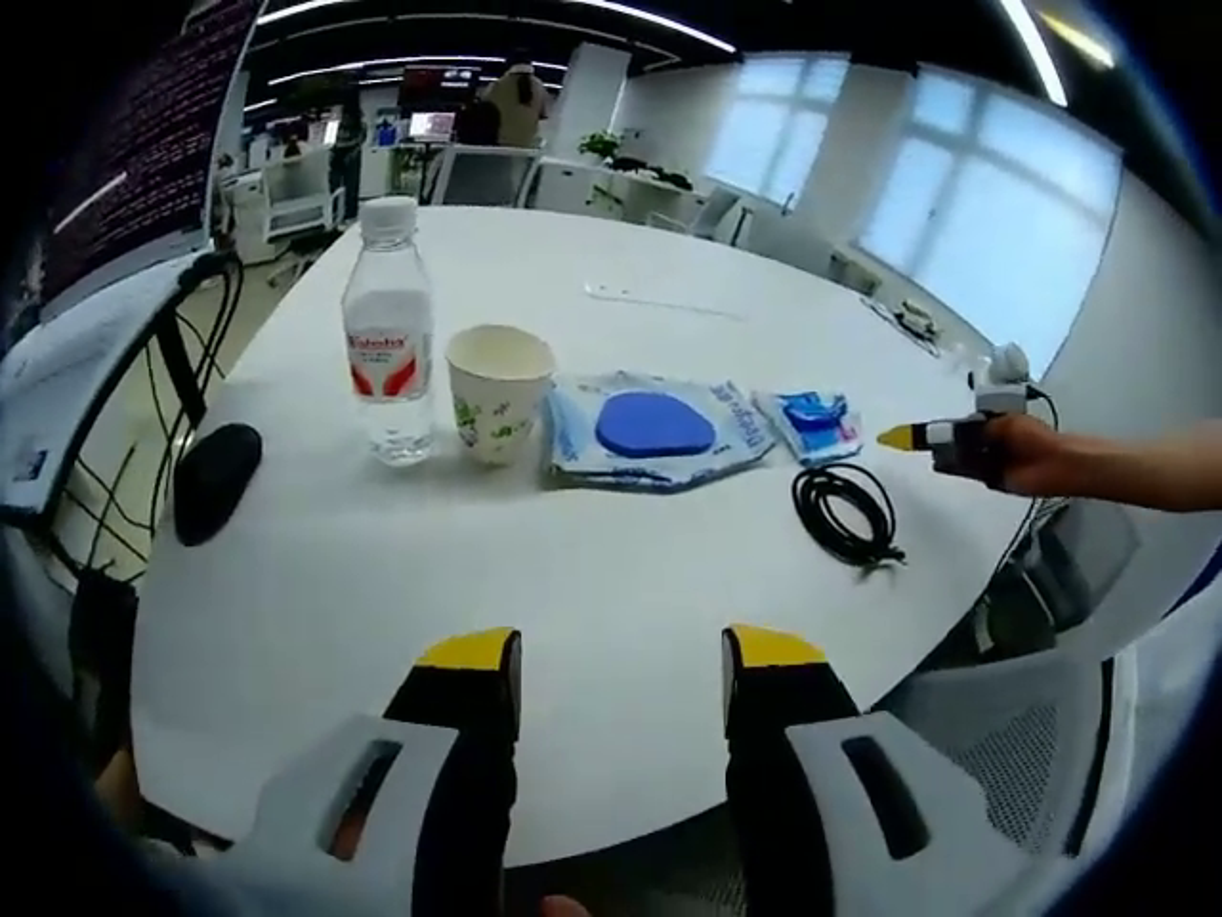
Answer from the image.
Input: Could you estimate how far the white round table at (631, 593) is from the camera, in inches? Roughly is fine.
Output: Around 9in.
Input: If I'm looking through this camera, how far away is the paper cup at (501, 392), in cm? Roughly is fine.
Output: Estimated at 23cm.
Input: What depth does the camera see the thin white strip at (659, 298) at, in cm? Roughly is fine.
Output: It's roughly 60cm from the lens.
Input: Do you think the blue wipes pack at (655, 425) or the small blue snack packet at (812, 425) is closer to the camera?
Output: Pretty sure it's the blue wipes pack.
